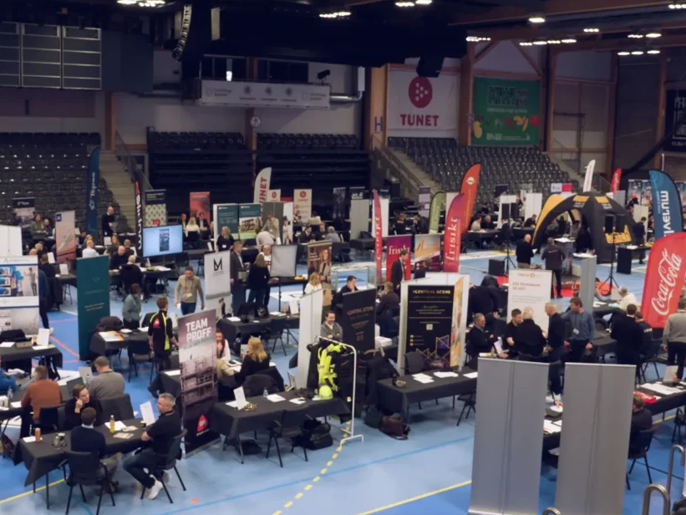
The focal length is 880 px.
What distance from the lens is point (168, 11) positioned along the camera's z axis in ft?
80.8

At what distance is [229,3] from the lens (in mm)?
23852

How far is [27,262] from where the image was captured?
1393 centimetres

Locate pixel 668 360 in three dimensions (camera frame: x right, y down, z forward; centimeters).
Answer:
(499, 158, 1339)

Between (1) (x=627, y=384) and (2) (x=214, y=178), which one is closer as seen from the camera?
(1) (x=627, y=384)

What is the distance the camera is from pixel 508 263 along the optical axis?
21.3m

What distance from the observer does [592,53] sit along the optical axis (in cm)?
3998

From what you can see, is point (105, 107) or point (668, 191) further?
point (105, 107)

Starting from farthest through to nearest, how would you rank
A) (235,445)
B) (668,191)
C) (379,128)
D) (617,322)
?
1. (379,128)
2. (668,191)
3. (617,322)
4. (235,445)

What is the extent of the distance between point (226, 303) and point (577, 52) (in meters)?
28.5

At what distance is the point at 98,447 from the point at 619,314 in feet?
27.9

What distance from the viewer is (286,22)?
958 inches

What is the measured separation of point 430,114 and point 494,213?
7.95 metres

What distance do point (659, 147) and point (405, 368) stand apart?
29770 mm

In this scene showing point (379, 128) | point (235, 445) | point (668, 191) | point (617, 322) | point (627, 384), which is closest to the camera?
point (627, 384)

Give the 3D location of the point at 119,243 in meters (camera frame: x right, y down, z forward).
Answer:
(-5.36, -0.33, 21.21)

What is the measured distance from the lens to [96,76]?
83.1 feet

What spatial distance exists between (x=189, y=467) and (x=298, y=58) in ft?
60.2

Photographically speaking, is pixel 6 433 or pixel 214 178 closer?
pixel 6 433

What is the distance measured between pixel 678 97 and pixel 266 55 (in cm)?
2100

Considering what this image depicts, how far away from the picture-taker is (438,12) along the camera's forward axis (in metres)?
26.0

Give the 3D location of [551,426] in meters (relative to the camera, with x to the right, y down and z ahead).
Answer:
(2.37, 1.92, 9.95)

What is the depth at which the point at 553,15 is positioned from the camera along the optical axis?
924 inches
